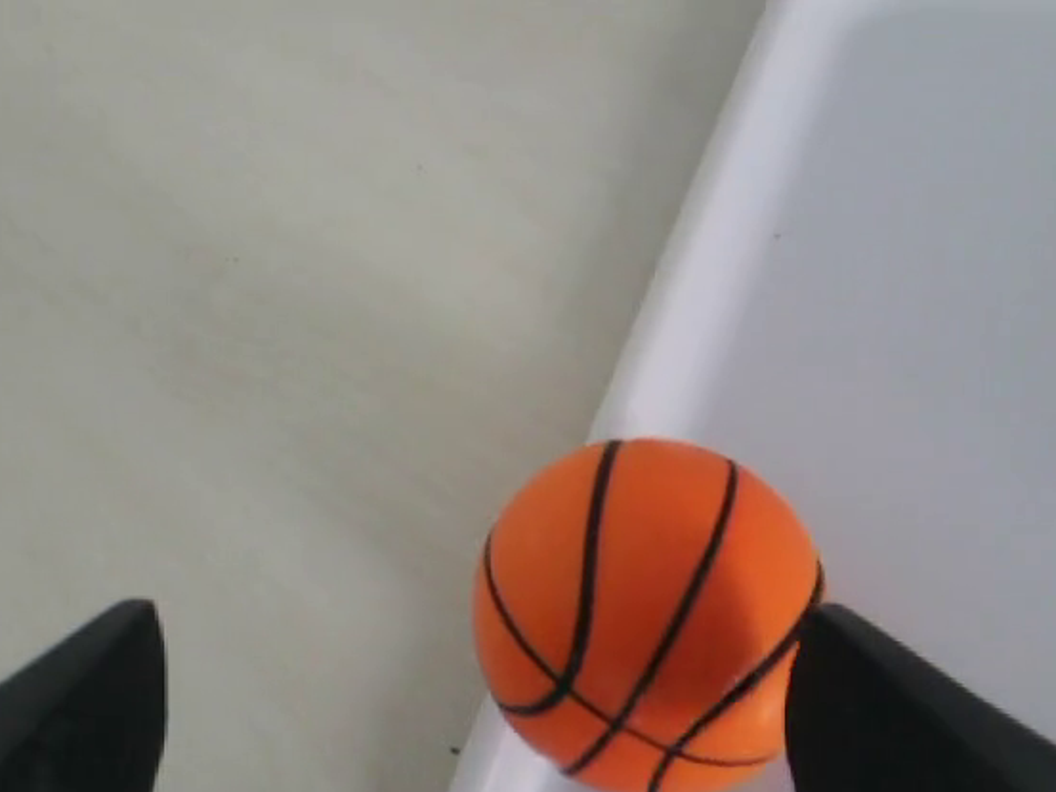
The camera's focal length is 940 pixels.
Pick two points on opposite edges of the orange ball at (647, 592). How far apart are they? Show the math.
Actual size ≈ 5.5 cm
Edges: (596, 788), (686, 443)
Size in the image = √((686 − 596)² + (788 − 443)²) = 357 px
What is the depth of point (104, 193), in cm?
30.3
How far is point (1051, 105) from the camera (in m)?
0.210
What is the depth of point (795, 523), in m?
0.144
